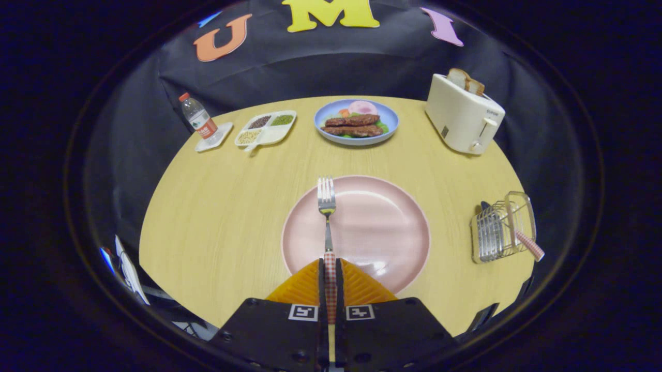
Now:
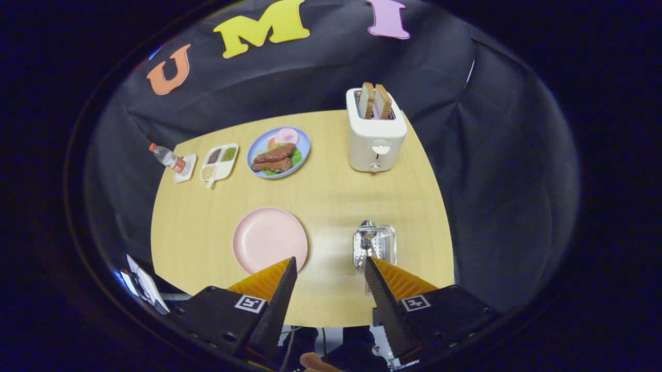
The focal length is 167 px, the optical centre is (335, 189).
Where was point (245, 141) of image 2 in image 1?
[305, 111]
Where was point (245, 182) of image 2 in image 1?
[308, 148]
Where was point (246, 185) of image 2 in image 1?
[309, 152]
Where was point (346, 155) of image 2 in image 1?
[434, 135]
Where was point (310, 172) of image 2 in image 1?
[401, 144]
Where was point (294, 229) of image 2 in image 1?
[398, 212]
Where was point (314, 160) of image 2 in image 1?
[402, 134]
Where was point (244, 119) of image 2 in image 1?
[298, 97]
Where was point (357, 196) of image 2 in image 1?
[460, 176]
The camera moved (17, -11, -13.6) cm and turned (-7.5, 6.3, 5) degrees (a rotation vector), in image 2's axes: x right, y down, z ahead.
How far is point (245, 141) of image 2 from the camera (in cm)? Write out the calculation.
In image 1: (305, 111)
Lens distortion: too large to triangulate
Depth ≈ 53.0 cm
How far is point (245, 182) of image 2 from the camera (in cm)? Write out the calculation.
In image 1: (308, 148)
Lens distortion: too large to triangulate
Depth ≈ 45.8 cm
